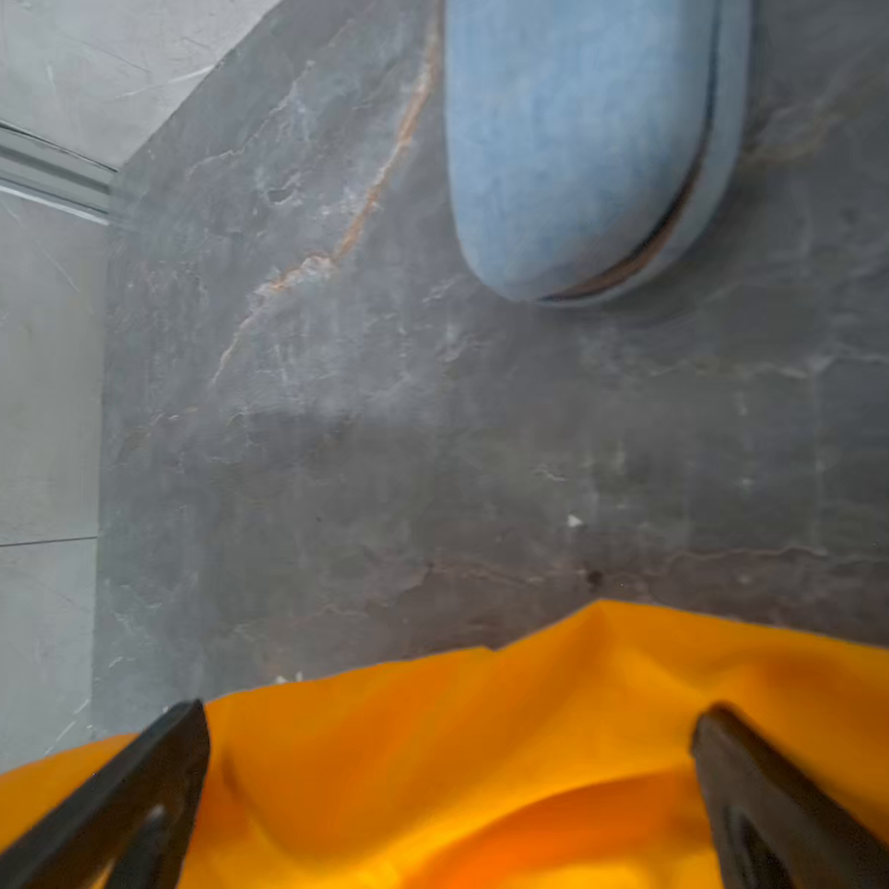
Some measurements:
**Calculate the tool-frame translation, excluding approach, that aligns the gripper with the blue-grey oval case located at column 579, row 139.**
right 2.4 centimeters / up 9.3 centimeters

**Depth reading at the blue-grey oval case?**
8.8 centimeters

